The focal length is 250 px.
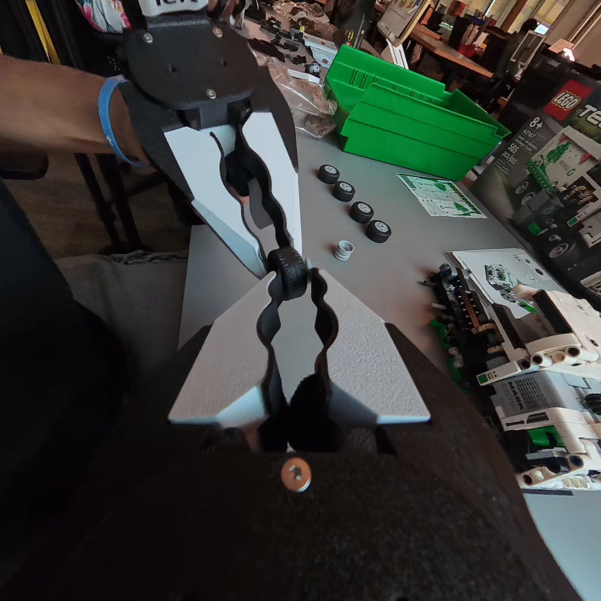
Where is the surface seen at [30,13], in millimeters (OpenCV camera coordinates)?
(-497, -528, 463)

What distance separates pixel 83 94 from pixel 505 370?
1.248 ft

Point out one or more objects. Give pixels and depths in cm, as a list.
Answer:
- grey table [423, 247]: 34.1 cm

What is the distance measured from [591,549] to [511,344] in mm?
149

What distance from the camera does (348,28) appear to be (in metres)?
1.031

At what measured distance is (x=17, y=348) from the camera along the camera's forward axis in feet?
0.503

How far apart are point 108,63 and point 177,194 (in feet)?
2.797

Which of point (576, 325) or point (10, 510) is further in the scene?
point (576, 325)

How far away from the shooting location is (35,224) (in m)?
1.008

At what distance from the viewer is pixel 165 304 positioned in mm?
371

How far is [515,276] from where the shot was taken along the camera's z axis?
0.354 meters

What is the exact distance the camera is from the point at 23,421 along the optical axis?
0.154 m

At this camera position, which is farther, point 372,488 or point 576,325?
point 576,325

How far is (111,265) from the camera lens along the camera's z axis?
35.2 centimetres

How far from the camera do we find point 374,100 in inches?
14.82

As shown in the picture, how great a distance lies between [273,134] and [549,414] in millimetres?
243

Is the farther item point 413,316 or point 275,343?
point 413,316

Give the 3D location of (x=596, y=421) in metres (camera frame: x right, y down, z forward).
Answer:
(0.185, 0.076, 0.157)
